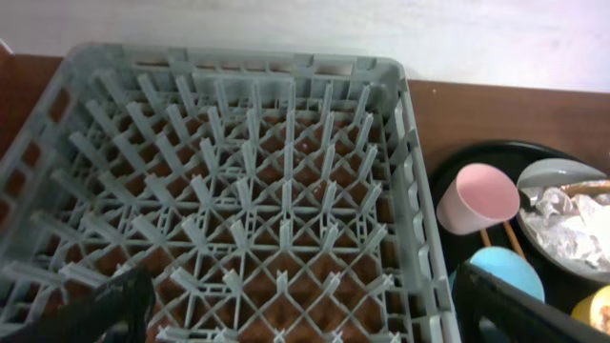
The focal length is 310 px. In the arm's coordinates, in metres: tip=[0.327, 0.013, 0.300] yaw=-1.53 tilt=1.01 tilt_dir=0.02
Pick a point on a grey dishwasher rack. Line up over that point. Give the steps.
Grey dishwasher rack: pixel (238, 66)
Where the gripper would land: (291, 340)
Offset right in the image ≈ -0.097 m
Offset up in the image ≈ 0.372 m
Image right, in the arm's axes = (cos(yaw), sin(yaw)) = (cos(-1.53), sin(-1.53)) = (0.041, -0.999)
Image up, in the arm's axes = (-sin(yaw), cos(yaw)) = (0.999, 0.041)
Move = offset right × image right + offset up × image up = -0.097 × (0.041, -0.999) + 0.372 × (0.999, 0.041) = (0.368, 0.112) m
Goal = tip + move = (0.327, 0.013) + (0.368, 0.112) = (0.695, 0.125) m
Distance to move = √(0.368² + 0.112²) = 0.385 m
Already lined up (within 0.02 m)? 0.385 ≥ 0.02, so no
